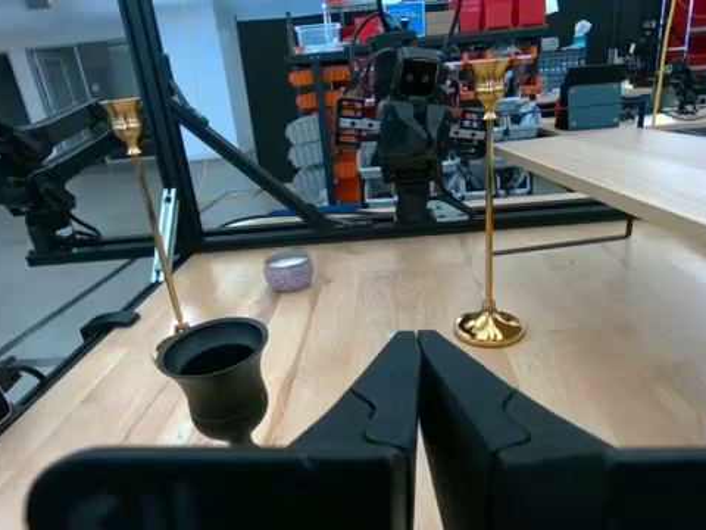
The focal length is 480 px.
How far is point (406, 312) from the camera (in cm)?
51.3
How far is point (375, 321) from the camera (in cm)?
49.8
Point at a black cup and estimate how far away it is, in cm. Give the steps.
Position in the image: (211, 355)
Edge pixels: (211, 321), (211, 436)
Apparent span = 436 - 321 = 115 px
True span ≈ 3.4 cm
Distance = focal length * true span / apparent span = 480 * 3.4 / 115 = 14.2 cm
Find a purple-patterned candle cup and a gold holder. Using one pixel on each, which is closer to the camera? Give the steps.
Purple-patterned candle cup: at (289, 265), depth ≈ 58.2 cm
Gold holder: at (489, 329), depth ≈ 44.5 cm
Compare the depths: 44.5 < 58.2
Closer to the camera: gold holder
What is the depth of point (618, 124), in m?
2.078
